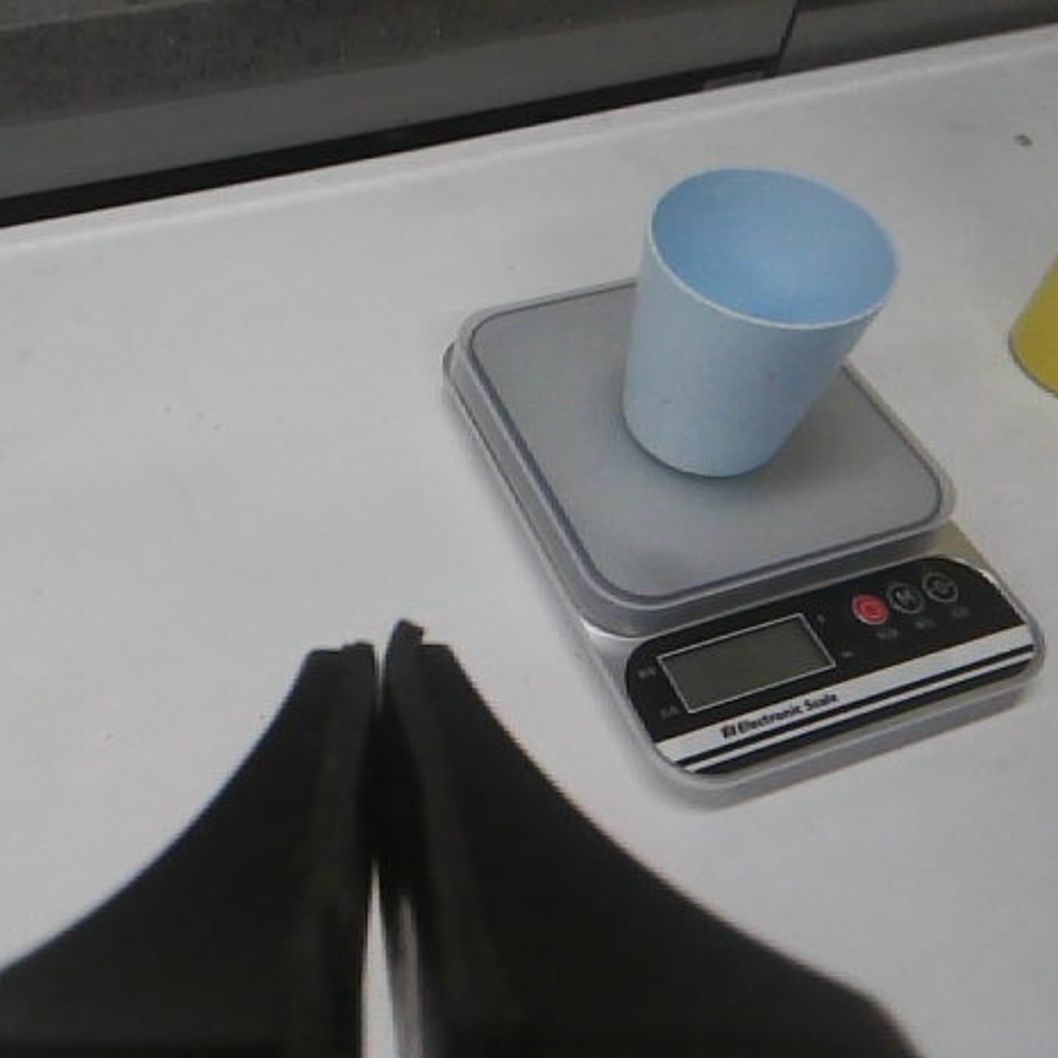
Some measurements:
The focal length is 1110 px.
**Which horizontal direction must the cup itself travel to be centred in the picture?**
Left

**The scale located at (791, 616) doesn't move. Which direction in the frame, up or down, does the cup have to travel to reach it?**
Down

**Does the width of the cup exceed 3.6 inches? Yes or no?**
No

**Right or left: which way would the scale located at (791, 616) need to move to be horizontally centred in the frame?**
Left

